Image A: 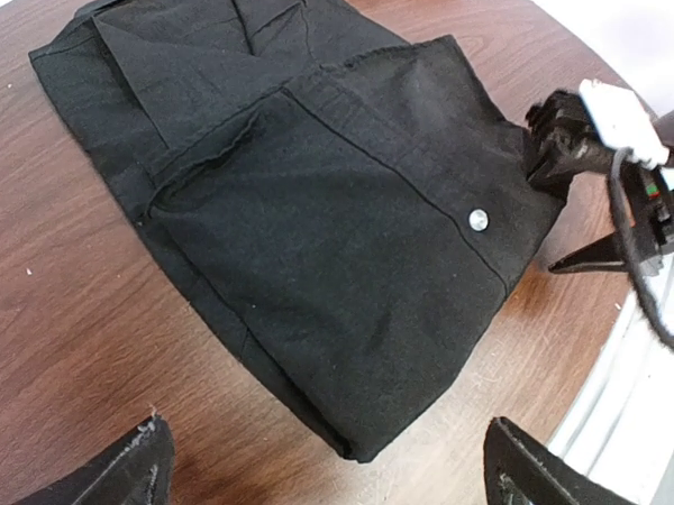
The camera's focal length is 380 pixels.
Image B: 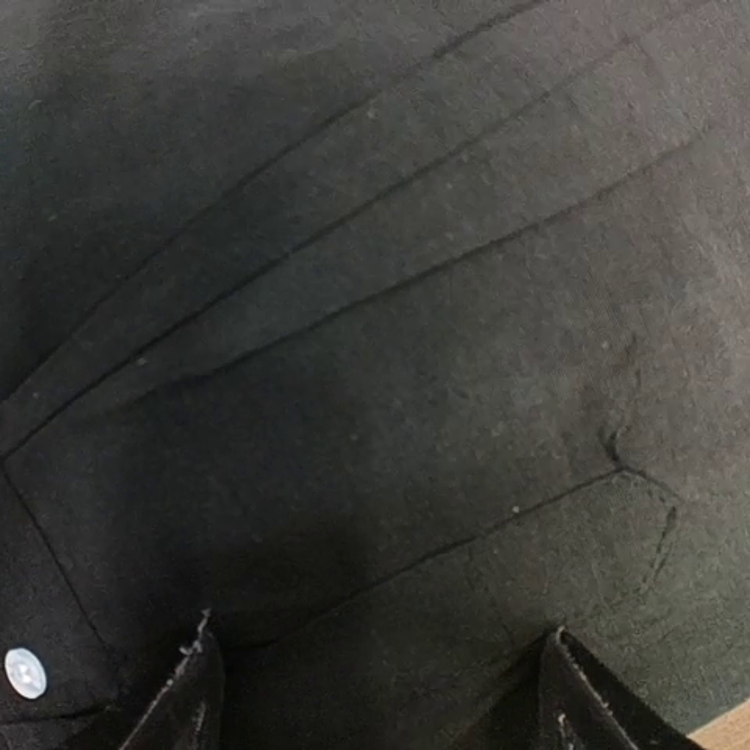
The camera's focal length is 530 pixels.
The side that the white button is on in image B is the left.
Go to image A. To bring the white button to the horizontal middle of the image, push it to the left.
